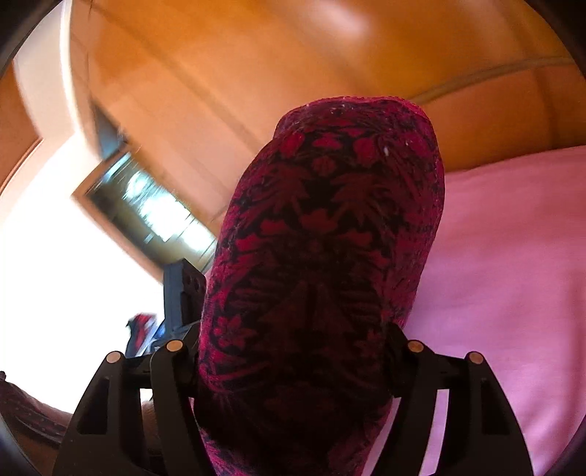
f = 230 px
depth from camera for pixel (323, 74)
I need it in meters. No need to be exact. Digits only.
0.37

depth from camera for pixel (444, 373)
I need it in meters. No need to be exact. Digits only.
0.06

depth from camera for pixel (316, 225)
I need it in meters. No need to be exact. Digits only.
0.07

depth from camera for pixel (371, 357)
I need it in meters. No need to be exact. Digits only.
0.07

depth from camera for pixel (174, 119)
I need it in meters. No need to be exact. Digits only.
0.69

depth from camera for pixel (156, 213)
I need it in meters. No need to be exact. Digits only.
2.56

